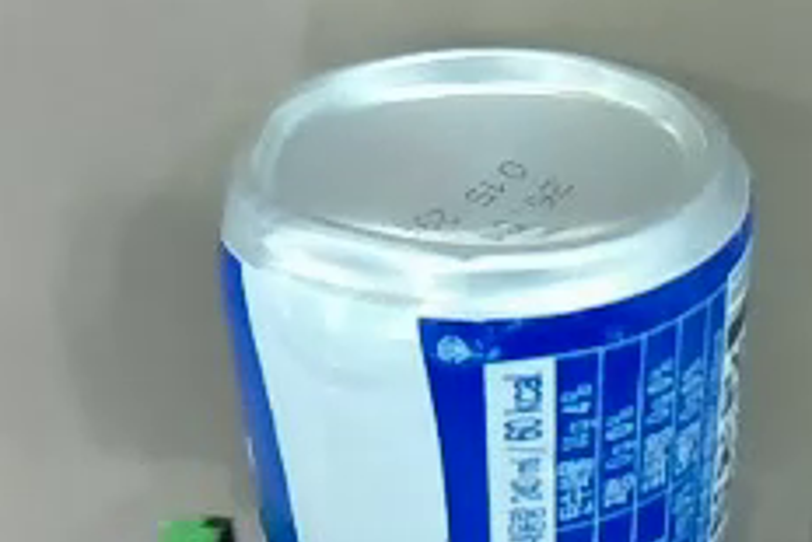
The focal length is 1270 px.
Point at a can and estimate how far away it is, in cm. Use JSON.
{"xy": [481, 243], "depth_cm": 9.4}
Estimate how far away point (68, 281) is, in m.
0.139
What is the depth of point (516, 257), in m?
0.093
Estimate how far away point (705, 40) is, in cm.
12.1
